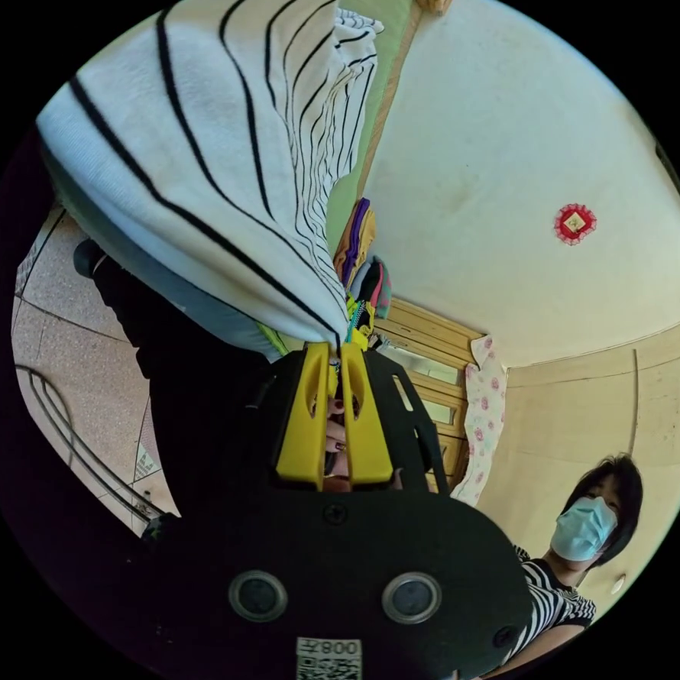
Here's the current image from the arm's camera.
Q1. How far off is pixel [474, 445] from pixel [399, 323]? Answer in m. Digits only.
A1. 1.31

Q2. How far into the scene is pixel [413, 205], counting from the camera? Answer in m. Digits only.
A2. 1.10

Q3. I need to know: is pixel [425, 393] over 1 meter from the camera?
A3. Yes.

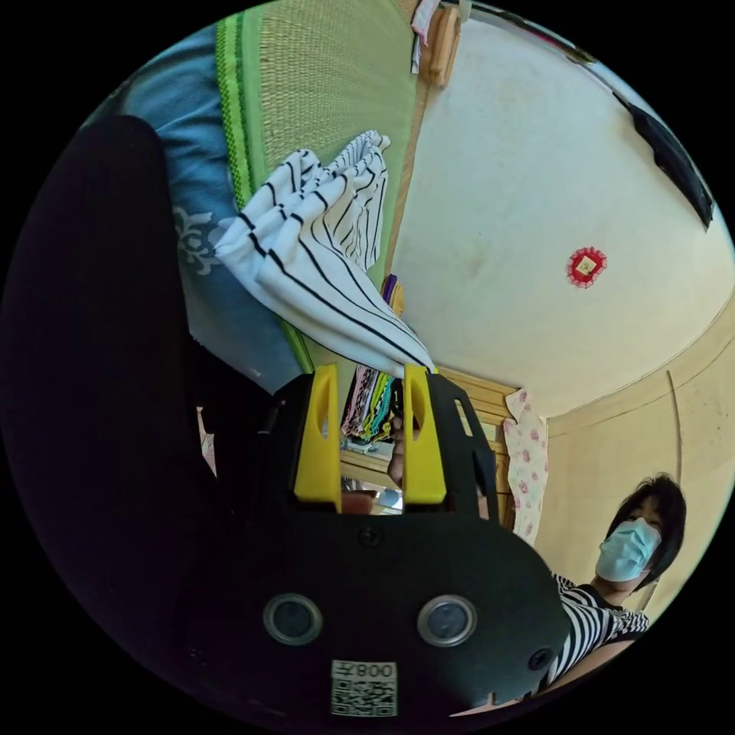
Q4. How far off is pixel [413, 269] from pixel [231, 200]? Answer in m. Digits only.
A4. 1.34

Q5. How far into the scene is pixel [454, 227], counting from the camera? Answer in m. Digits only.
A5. 0.96

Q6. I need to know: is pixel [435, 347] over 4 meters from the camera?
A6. No.

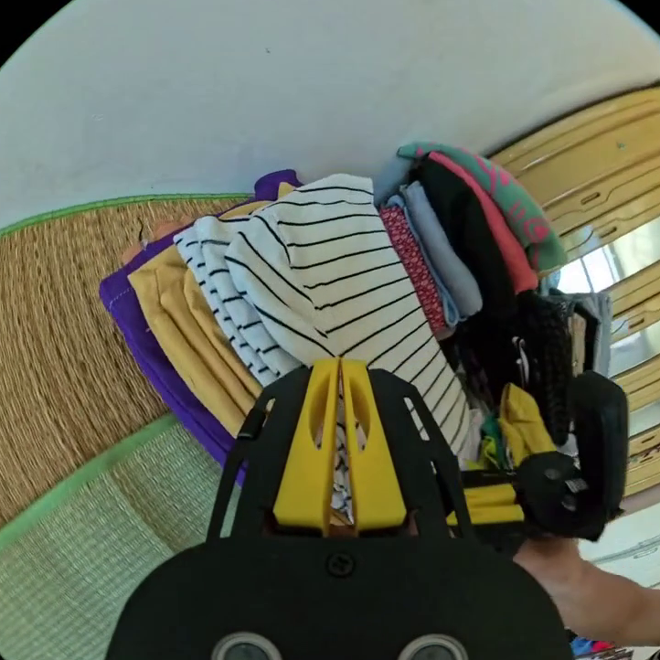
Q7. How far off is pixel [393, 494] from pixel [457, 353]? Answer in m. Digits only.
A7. 0.68

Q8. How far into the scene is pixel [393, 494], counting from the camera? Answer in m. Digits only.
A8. 0.06

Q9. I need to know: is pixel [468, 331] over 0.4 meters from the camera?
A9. Yes.

